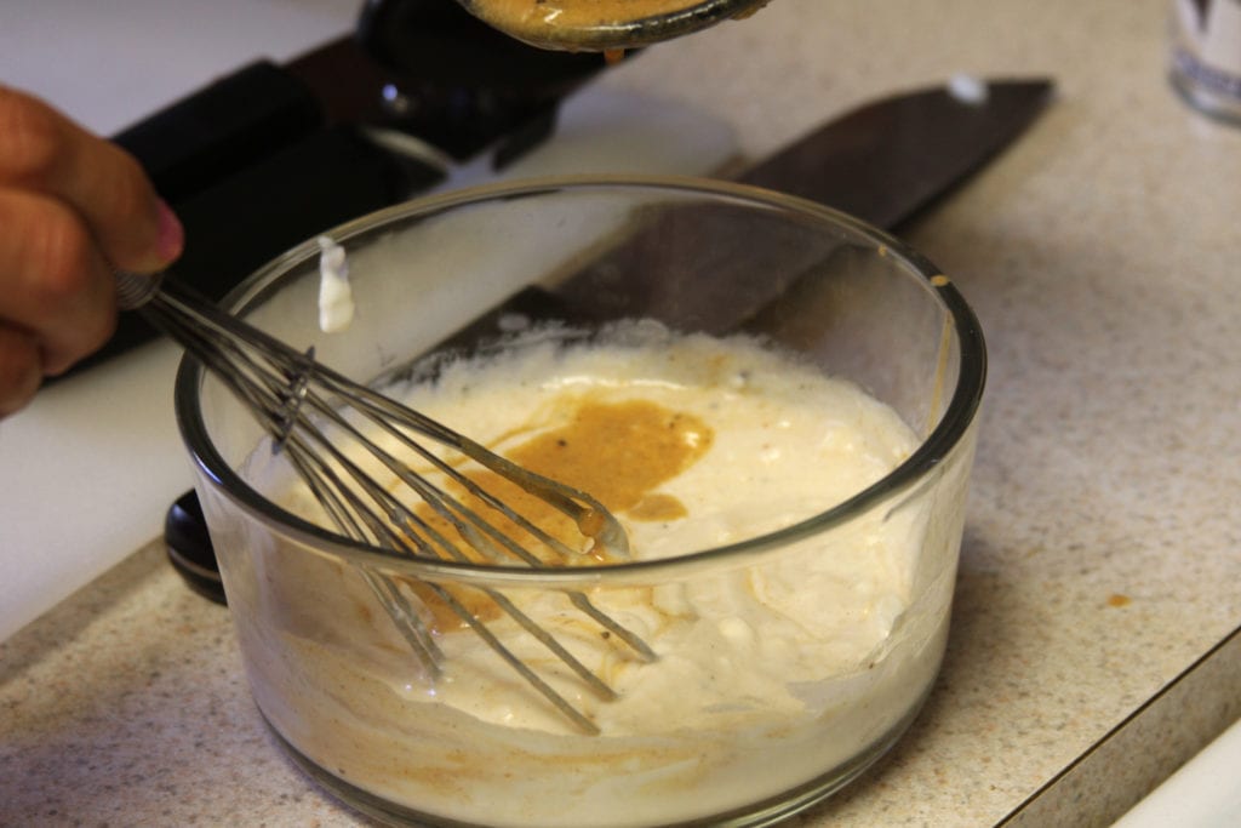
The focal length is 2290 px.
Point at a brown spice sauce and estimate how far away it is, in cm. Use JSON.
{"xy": [589, 467], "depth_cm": 52.0}
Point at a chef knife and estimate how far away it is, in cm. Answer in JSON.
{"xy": [811, 165], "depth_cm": 64.0}
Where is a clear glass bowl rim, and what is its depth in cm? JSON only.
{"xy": [596, 572], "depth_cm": 41.0}
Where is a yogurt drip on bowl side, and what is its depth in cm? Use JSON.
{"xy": [333, 289], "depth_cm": 51.3}
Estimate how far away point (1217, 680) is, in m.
0.504
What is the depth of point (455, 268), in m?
0.538
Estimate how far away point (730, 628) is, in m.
0.436
